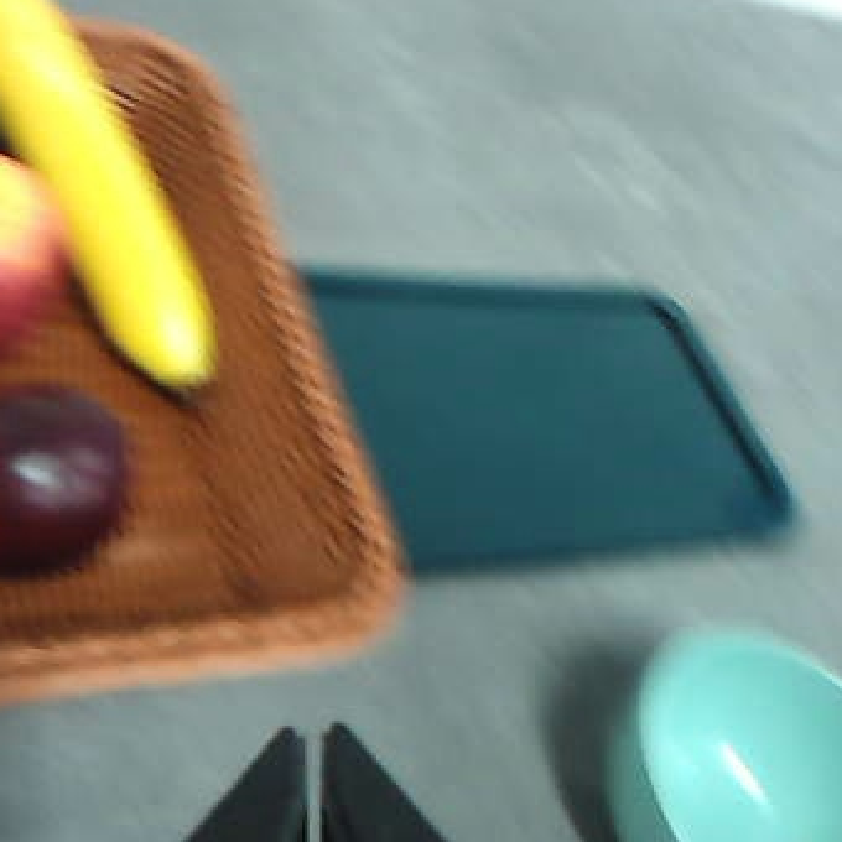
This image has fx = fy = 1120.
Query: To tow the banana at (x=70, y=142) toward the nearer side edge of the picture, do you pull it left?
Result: yes
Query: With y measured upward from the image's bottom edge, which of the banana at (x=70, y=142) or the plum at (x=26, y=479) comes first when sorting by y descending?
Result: the banana
